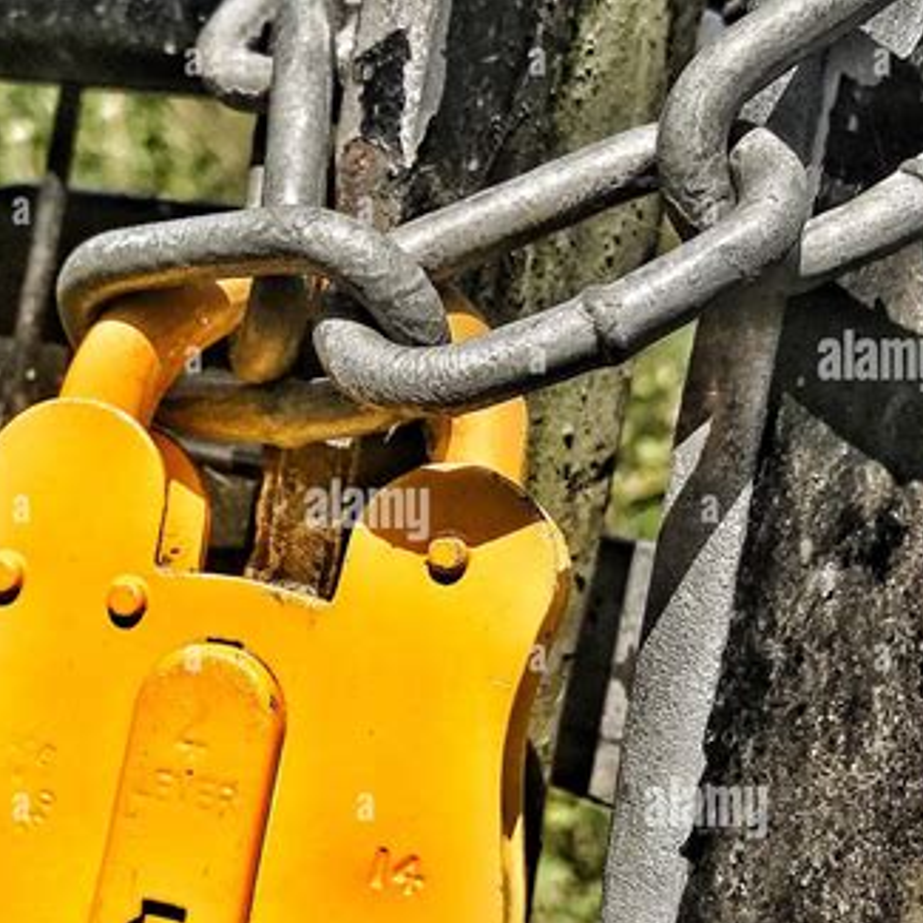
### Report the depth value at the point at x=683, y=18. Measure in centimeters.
Roughly 31.6 centimeters.

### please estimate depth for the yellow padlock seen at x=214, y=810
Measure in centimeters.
Roughly 28.6 centimeters.

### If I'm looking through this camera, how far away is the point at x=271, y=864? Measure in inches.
Roughly 11.2 inches.

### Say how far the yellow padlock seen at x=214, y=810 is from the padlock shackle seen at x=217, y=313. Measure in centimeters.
Roughly 5.3 centimeters.

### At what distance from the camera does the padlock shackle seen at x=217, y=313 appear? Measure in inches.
Roughly 11.7 inches.

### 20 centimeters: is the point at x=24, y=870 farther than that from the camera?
Yep.

